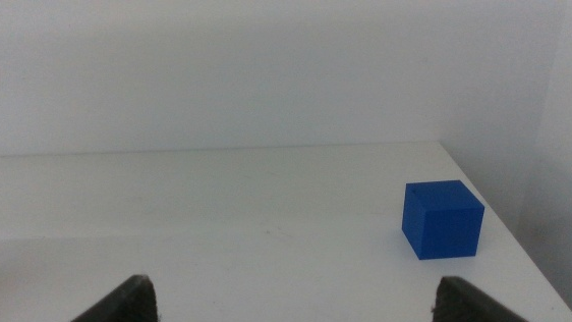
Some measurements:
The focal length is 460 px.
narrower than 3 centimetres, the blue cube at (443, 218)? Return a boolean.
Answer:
false
